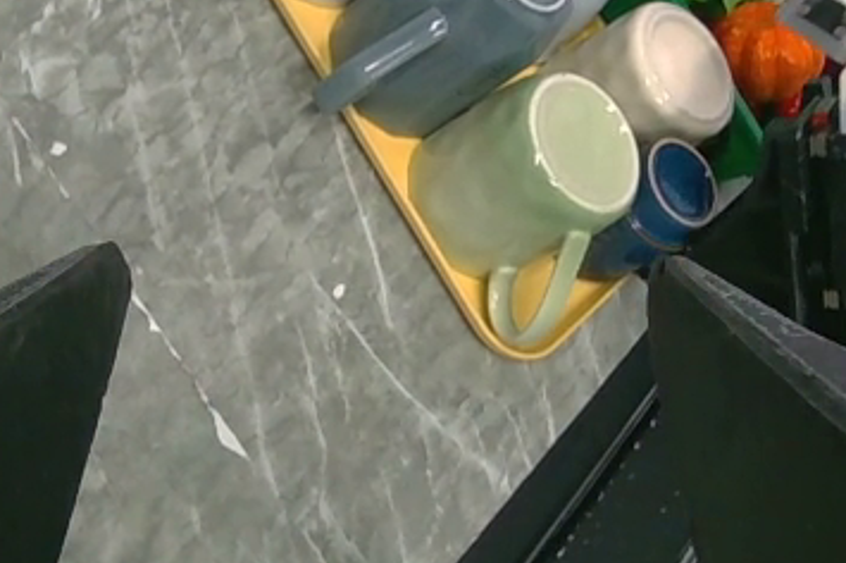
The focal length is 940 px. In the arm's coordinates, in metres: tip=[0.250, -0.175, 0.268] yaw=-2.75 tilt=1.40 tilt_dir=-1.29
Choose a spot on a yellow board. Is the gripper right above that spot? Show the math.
Yellow board: at (308, 22)
Going straight down, the gripper lands at: (16, 475)
Error right in the picture: about 0.095 m
Error up in the picture: about 0.236 m
Picture right, in the arm's axes = (cos(yaw), sin(yaw)) = (cos(-2.75), sin(-2.75)) = (-0.924, -0.382)
Picture up, in the arm's axes = (-sin(yaw), cos(yaw)) = (0.382, -0.924)
Move = error right * picture right + error up * picture up = 0.095 * (-0.924, -0.382) + 0.236 * (0.382, -0.924) = (0.002, -0.254) m
Target = tip + move = (0.250, -0.175) + (0.002, -0.254) = (0.252, -0.429) m
Length of the move = sqrt(0.002^2 + (-0.254)^2) = 0.254 m
Lined up (within 0.02 m)? 0.254 >= 0.02, so no
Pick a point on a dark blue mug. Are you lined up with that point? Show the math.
Dark blue mug: at (677, 192)
Going straight down, the gripper lands at: (16, 475)
Error right in the picture: about 0.276 m
Error up in the picture: about 0.159 m
Picture right, in the arm's axes = (cos(yaw), sin(yaw)) = (cos(-2.75), sin(-2.75)) = (-0.924, -0.382)
Picture up, in the arm's axes = (-sin(yaw), cos(yaw)) = (0.382, -0.924)
Move = error right * picture right + error up * picture up = 0.276 * (-0.924, -0.382) + 0.159 * (0.382, -0.924) = (-0.194, -0.252) m
Target = tip + move = (0.250, -0.175) + (-0.194, -0.252) = (0.056, -0.427) m
Length of the move = sqrt((-0.194)^2 + (-0.252)^2) = 0.318 m
Lined up (within 0.02 m)? 0.318 >= 0.02, so no
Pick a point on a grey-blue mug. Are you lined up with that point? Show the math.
Grey-blue mug: at (473, 10)
Going straight down, the gripper lands at: (16, 475)
Error right in the picture: about 0.131 m
Error up in the picture: about 0.200 m
Picture right, in the arm's axes = (cos(yaw), sin(yaw)) = (cos(-2.75), sin(-2.75)) = (-0.924, -0.382)
Picture up, in the arm's axes = (-sin(yaw), cos(yaw)) = (0.382, -0.924)
Move = error right * picture right + error up * picture up = 0.131 * (-0.924, -0.382) + 0.200 * (0.382, -0.924) = (-0.045, -0.235) m
Target = tip + move = (0.250, -0.175) + (-0.045, -0.235) = (0.205, -0.410) m
Length of the move = sqrt((-0.045)^2 + (-0.235)^2) = 0.239 m
Lined up (within 0.02 m)? 0.239 >= 0.02, so no
